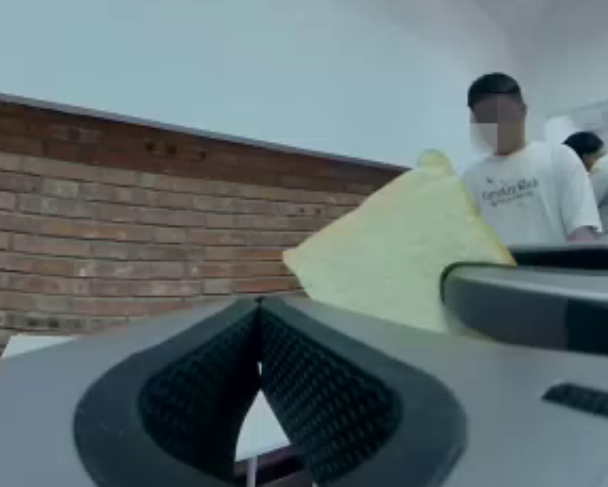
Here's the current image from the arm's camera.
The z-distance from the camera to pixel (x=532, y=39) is 265.7 cm.
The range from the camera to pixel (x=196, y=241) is 104.3 cm.
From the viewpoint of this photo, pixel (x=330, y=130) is 119.4 cm away.
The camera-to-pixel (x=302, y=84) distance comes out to 109.5 cm.
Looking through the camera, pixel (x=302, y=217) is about 130.3 cm away.
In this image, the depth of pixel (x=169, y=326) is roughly 9.4 cm.
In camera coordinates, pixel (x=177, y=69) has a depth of 80.4 cm.
